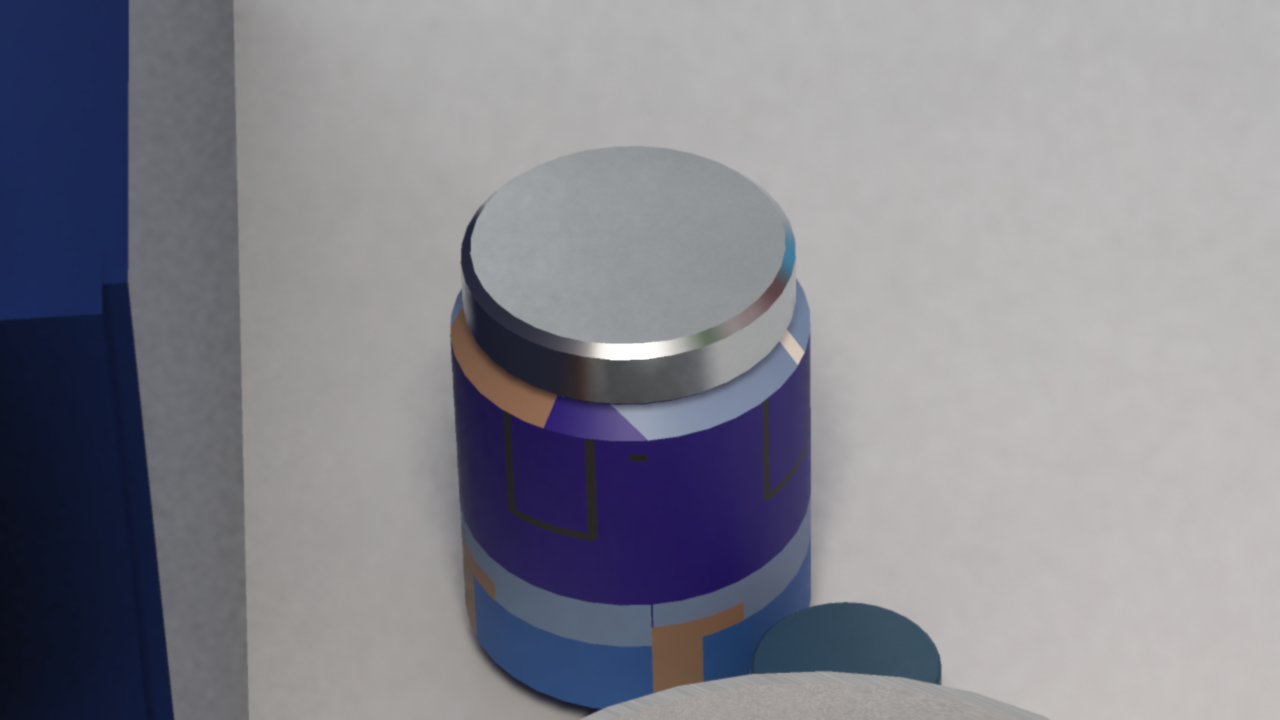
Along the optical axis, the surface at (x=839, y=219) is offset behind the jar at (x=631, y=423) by 17.3 cm.
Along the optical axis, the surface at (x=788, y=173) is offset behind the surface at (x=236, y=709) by 19.4 cm.
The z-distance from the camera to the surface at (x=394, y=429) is 117.2 cm.
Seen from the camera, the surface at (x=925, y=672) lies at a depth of 107.0 cm.
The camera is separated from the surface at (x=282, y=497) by 115.6 cm.
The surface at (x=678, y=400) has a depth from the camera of 105.1 cm.
